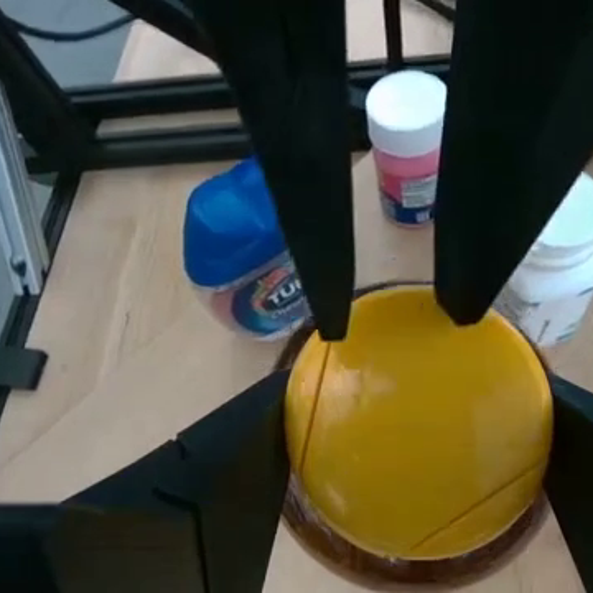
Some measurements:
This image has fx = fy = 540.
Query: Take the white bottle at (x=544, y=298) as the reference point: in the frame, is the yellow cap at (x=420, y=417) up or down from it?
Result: down
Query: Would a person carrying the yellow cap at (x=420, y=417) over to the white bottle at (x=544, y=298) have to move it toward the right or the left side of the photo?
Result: right
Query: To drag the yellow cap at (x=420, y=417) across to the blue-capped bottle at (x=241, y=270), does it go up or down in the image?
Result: up
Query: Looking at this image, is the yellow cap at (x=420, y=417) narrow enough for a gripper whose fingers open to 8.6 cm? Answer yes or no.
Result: yes
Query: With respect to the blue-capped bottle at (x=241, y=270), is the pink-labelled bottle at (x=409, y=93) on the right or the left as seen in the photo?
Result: right
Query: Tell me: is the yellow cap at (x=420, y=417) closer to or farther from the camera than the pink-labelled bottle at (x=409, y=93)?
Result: closer
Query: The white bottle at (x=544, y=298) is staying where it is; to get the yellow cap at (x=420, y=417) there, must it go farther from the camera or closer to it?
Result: farther
